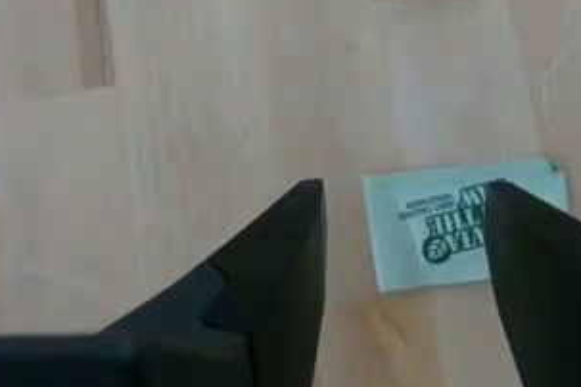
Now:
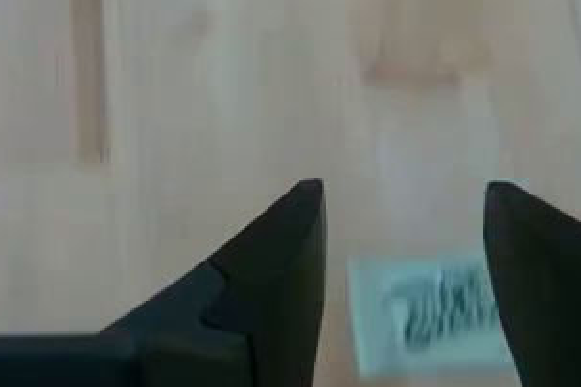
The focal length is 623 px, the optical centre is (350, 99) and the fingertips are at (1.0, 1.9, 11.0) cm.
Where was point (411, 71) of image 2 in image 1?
out of view
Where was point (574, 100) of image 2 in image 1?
out of view
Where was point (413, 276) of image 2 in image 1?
[430, 194]
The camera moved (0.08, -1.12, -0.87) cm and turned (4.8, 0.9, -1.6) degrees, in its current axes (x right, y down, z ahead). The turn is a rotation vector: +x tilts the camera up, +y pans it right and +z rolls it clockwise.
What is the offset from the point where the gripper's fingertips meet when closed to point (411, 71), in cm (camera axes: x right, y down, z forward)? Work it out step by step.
In image 1: out of view, so can't triangulate
Depth ≈ 21.6 cm
Right of the camera = (x − centre x) × depth ÷ focal length = (411 − 350) × 21.6 ÷ 623 = 2.1 cm
Down from the camera = (y − centre y) × depth ÷ focal length = (71 − 99) × 21.6 ÷ 623 = -1.0 cm
From the fingertips = (right, down, depth) − fingertips = (2.1, -1.0, 21.6) − (1.0, 1.9, 11.0) = (1.1, -2.9, 10.6) cm
Between the fingers? no
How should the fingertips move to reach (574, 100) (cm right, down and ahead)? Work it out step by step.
In image 1: out of view, so can't triangulate
Depth ≈ 21.3 cm
Right of the camera = (x − centre x) × depth ÷ focal length = (574 − 350) × 21.3 ÷ 623 = 7.7 cm
Down from the camera = (y − centre y) × depth ÷ focal length = (100 − 99) × 21.3 ÷ 623 = 0.0 cm
From the fingertips = (right, down, depth) − fingertips = (7.7, 0.0, 21.3) − (1.0, 1.9, 11.0) = (6.7, -1.9, 10.3) cm
Between the fingers? no
